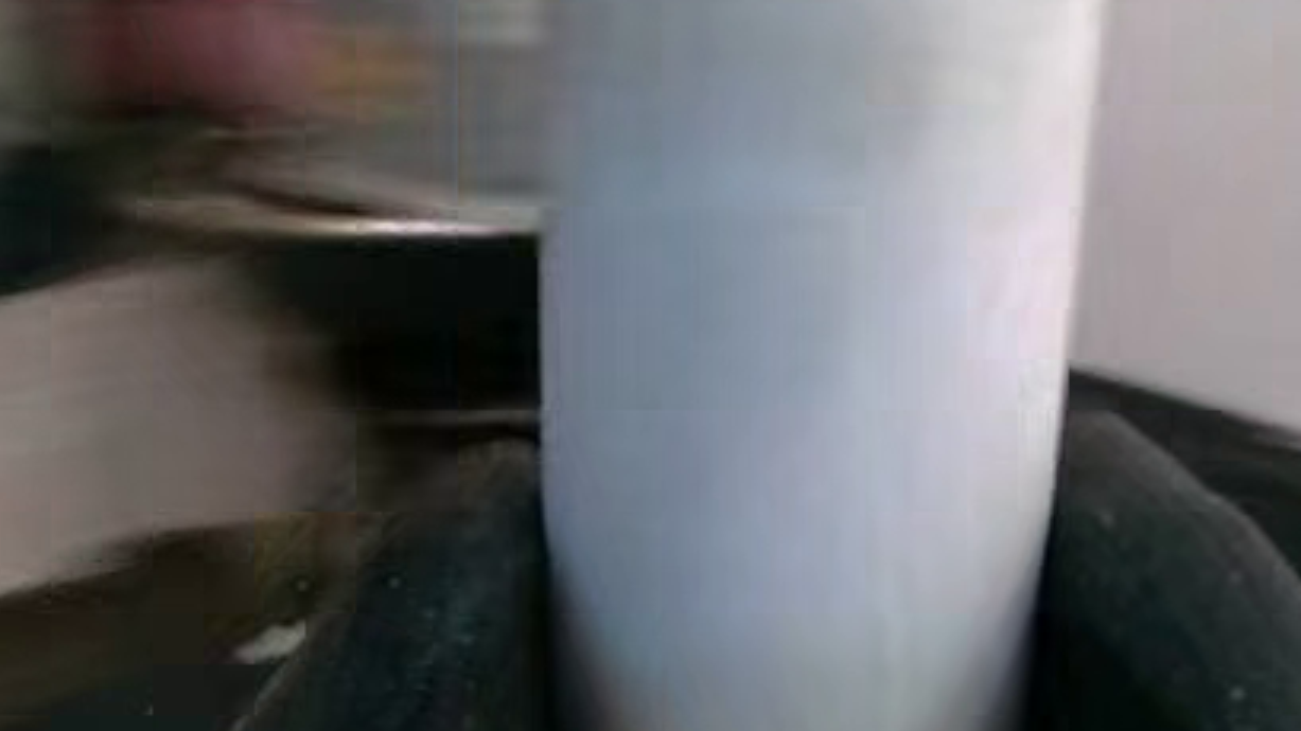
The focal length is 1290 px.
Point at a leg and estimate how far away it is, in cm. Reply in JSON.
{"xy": [809, 233], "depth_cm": 6.6}
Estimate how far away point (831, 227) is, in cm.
6.6
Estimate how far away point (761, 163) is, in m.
0.066
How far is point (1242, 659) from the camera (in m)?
0.064
